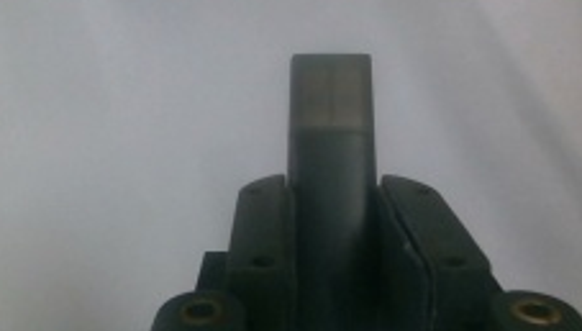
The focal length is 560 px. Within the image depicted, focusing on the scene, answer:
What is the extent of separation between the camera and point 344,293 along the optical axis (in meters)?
0.095

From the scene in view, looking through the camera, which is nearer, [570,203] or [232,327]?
[232,327]

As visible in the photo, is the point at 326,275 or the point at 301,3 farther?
the point at 301,3

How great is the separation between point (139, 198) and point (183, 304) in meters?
0.151

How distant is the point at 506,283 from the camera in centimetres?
18.9

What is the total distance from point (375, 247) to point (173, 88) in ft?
0.528

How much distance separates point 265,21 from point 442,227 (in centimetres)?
18.4

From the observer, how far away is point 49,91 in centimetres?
24.1

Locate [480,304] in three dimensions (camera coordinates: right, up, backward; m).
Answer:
(0.025, -0.018, -0.072)

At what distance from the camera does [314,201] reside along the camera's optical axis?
0.098m

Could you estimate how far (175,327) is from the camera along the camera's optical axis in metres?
0.066

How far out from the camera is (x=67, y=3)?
0.263 meters

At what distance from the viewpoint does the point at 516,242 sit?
0.195 meters

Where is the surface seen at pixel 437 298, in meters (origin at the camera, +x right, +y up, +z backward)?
(0.019, -0.017, -0.072)

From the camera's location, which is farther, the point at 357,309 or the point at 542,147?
the point at 542,147

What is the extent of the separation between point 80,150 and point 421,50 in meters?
0.147

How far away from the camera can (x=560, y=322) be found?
0.217 feet
